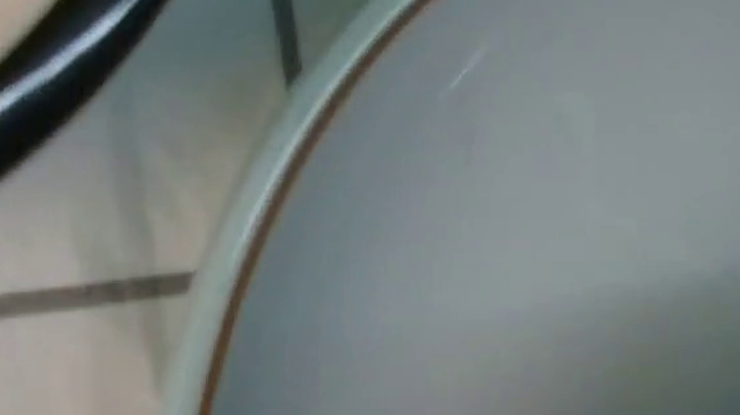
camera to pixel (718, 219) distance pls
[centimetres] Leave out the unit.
15.8
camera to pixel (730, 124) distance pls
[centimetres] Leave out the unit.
15.9
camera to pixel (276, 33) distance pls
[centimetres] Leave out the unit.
13.7
